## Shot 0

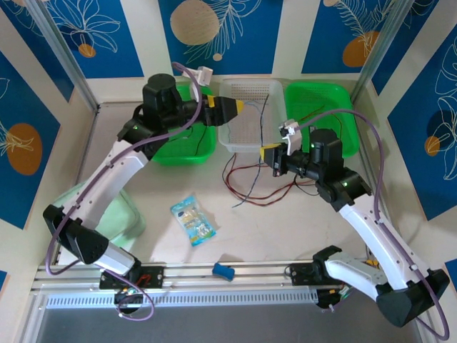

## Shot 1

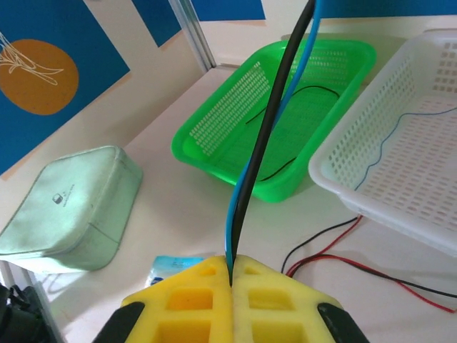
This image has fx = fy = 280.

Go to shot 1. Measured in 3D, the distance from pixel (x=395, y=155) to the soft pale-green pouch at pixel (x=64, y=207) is 60.0 centimeters.
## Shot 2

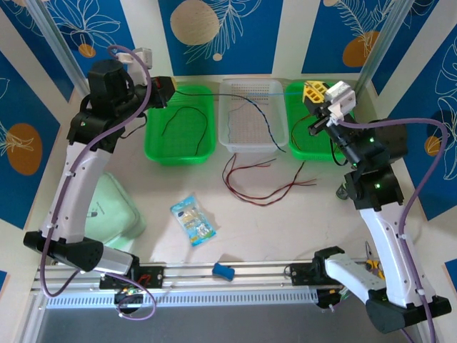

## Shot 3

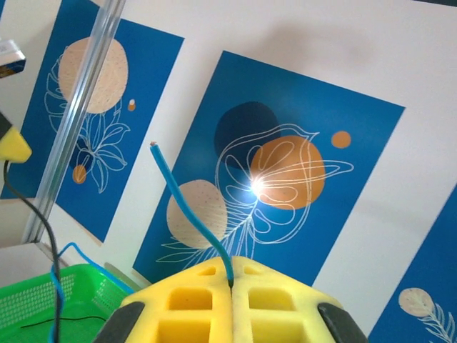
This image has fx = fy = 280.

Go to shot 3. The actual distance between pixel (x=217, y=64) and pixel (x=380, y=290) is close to 59.3 centimeters.
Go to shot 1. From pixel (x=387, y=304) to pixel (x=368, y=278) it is 3.5 centimeters.
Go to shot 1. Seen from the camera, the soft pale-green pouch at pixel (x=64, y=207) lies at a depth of 54.1 centimeters.
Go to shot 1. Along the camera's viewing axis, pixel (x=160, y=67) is 82.7 centimeters out.
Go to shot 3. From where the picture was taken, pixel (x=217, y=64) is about 68.1 centimeters away.
